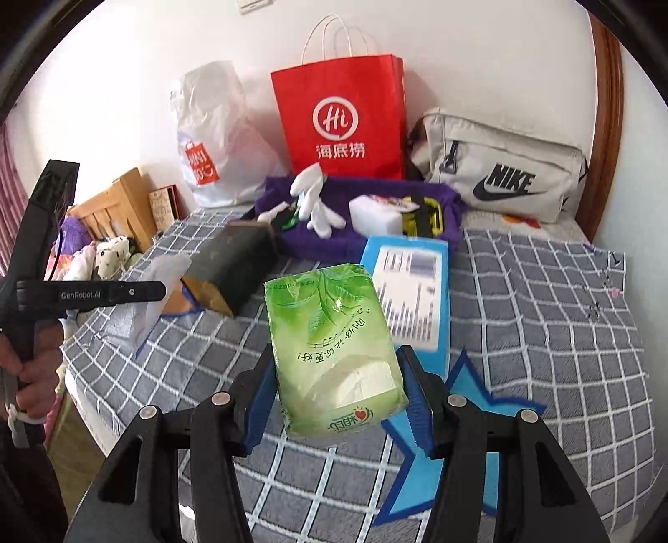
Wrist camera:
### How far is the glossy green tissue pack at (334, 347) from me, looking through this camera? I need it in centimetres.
~10.6 centimetres.

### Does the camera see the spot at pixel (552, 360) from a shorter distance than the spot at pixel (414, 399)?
No.

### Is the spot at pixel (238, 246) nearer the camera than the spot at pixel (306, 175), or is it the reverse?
The spot at pixel (238, 246).

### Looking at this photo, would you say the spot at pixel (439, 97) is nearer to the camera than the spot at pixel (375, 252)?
No.

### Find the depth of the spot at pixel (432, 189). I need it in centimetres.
~41.2 centimetres.

